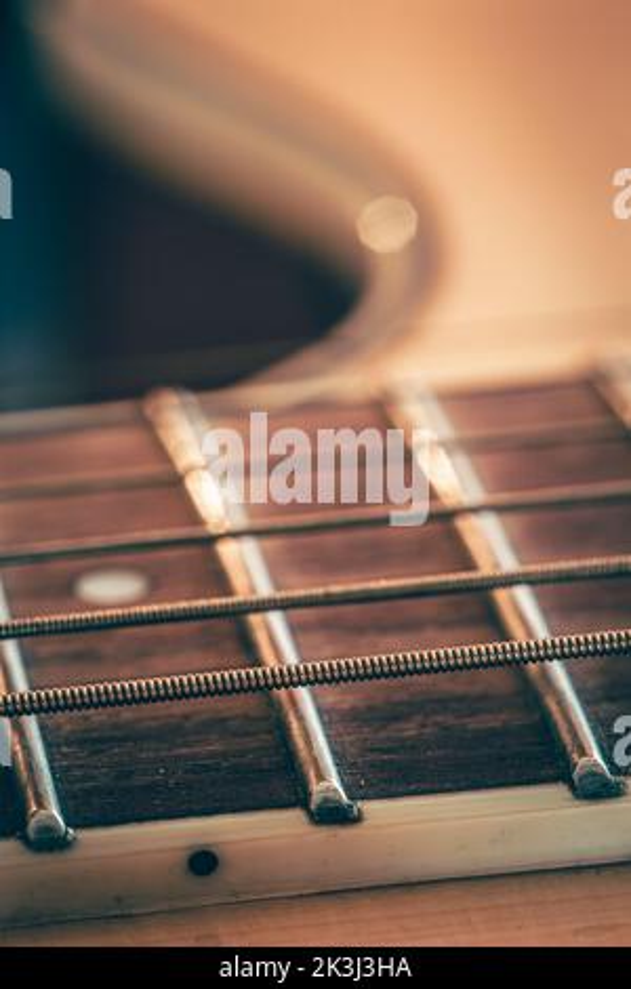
Input: How wide is the fret wire at pixel (510, 600) where the fingers would close on it? (in cm)
Output: ~0.3 cm
Input: depth from camera for the fret marker dot at pixel (112, 588)
(in cm)
Output: ~18.6 cm
Input: Guess how far the metal fret at pixel (251, 577) is from the lens. (in cm)
Output: ~18.4 cm
Input: Quick one: depth of the fret wire at pixel (510, 600)? (in cm)
Output: ~18.0 cm
Input: Find the distance between the fret wire at pixel (510, 600) and the metal fret at pixel (251, 577). (in cm)
Output: ~2.1 cm
